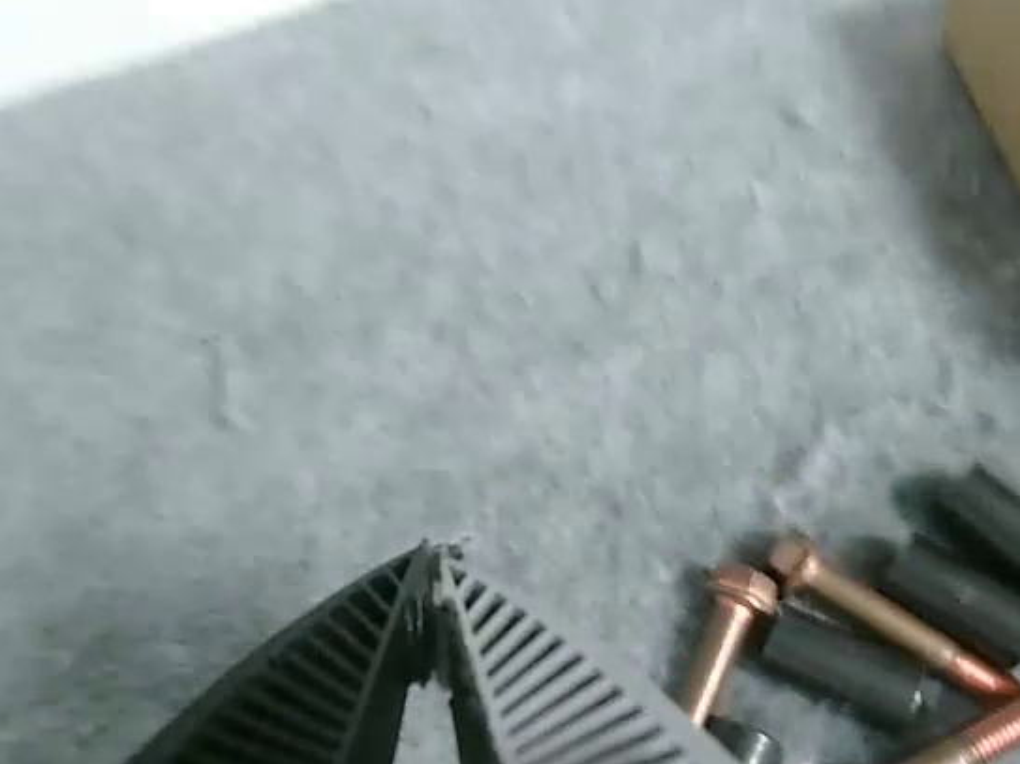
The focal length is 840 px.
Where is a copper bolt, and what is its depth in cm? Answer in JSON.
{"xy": [748, 594], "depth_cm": 20.4}
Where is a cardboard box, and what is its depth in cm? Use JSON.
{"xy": [1011, 32], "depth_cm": 24.4}
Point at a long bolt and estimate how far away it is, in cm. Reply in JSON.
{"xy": [799, 562], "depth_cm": 20.8}
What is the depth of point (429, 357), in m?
0.279
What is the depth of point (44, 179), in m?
0.373
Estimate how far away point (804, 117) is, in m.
0.292
